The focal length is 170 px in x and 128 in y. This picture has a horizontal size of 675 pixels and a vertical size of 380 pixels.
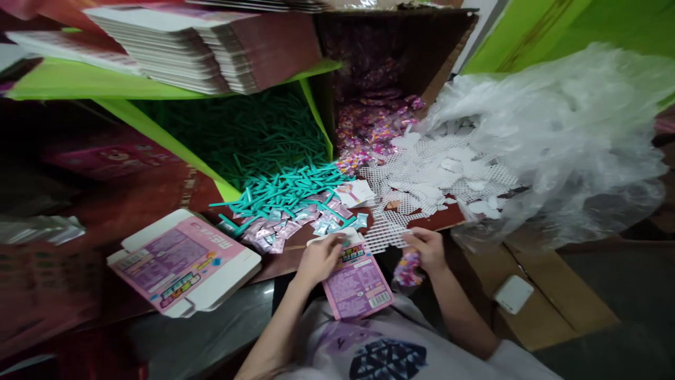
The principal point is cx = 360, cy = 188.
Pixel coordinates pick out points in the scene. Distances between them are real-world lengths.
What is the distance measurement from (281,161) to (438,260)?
22.89 inches

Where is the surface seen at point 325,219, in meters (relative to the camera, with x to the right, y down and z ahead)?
(-0.100, 0.116, 0.475)

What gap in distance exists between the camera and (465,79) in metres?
0.451

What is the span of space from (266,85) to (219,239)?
42.8cm

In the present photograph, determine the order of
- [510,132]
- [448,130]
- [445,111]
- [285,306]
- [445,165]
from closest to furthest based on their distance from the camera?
[285,306] < [510,132] < [445,111] < [445,165] < [448,130]

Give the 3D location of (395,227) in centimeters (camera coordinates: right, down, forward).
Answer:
(6.5, 9.2, 30.7)

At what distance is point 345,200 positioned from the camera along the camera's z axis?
457 millimetres

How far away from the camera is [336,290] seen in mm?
358

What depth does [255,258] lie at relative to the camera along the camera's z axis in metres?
0.369

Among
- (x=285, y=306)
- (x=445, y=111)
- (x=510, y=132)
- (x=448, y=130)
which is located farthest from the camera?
(x=448, y=130)

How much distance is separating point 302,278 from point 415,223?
13.05 inches

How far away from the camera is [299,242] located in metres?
0.442

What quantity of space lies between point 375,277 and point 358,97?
806mm

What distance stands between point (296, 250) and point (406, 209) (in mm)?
336

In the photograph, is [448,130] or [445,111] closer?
[445,111]

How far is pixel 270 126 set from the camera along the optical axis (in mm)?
598

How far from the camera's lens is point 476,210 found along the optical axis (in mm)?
527

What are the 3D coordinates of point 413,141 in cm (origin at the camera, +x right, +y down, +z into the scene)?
(16.8, -19.7, 52.8)

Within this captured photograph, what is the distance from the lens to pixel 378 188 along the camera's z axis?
54.1 cm

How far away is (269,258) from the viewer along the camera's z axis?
1.351ft

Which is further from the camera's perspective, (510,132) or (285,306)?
(510,132)

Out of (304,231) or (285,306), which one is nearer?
(285,306)

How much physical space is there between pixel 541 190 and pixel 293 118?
2.566 feet
